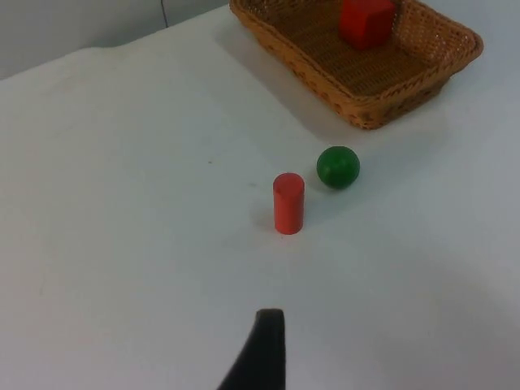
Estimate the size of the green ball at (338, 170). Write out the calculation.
Physical size: about 4.4 cm
Opposite edges: (338, 146), (338, 188)
Size in the image = 188 - 146 = 42 px
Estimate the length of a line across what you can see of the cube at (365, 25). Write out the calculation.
Physical size: about 6.8 cm
Opposite edges: (340, 25), (392, 25)
Size in the image = 392 - 340 = 52 px
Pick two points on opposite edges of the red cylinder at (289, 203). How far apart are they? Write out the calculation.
Physical size: about 2.8 cm
Opposite edges: (274, 203), (303, 203)
Size in the image = 303 - 274 = 29 px
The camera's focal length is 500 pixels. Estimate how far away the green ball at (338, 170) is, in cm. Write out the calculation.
Distance = focal length * physical size / size in the image = 500 * 4.4 / 42 = 52.4 cm
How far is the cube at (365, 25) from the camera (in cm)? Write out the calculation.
Distance = focal length * physical size / size in the image = 500 * 6.8 / 52 = 65.4 cm
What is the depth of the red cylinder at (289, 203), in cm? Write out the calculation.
Distance = focal length * physical size / size in the image = 500 * 2.8 / 29 = 48.3 cm
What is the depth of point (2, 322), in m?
0.449
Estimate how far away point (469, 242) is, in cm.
47.8
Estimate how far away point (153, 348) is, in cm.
42.5
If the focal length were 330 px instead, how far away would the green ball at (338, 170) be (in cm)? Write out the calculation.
Distance = focal length * physical size / size in the image = 330 * 4.4 / 42 = 34.6 cm
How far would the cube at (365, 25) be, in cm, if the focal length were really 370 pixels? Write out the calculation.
Distance = focal length * physical size / size in the image = 370 * 6.8 / 52 = 48.4 cm
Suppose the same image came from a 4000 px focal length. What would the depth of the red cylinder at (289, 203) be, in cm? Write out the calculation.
Distance = focal length * physical size / size in the image = 4000 * 2.8 / 29 = 386.2 cm
